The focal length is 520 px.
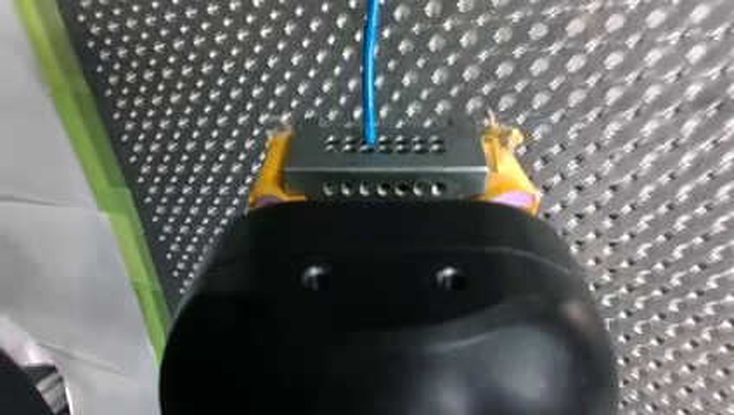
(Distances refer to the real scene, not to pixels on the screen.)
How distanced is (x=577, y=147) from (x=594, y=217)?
0.048 m

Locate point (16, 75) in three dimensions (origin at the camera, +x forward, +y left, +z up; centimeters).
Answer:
(48.0, 32.3, 12.8)

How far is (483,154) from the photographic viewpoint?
4.83 inches

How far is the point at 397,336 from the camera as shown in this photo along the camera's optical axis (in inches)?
2.74

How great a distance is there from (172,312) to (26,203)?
20.0 centimetres

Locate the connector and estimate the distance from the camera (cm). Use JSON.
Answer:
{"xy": [386, 156], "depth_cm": 12.3}

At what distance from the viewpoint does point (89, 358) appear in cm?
66.3

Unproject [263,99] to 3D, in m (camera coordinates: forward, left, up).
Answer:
(0.390, 0.077, 0.085)

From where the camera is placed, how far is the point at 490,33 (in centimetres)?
30.9

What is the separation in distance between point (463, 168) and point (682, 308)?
11.63 inches

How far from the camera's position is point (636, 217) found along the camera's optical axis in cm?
32.4

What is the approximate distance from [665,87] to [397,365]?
28.7cm

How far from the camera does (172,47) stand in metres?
0.401

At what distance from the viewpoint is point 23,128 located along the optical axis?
0.511 m

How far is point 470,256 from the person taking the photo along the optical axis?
8.2cm

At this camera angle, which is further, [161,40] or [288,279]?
[161,40]

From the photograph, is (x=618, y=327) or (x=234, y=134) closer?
(x=618, y=327)

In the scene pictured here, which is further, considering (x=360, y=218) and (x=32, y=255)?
(x=32, y=255)
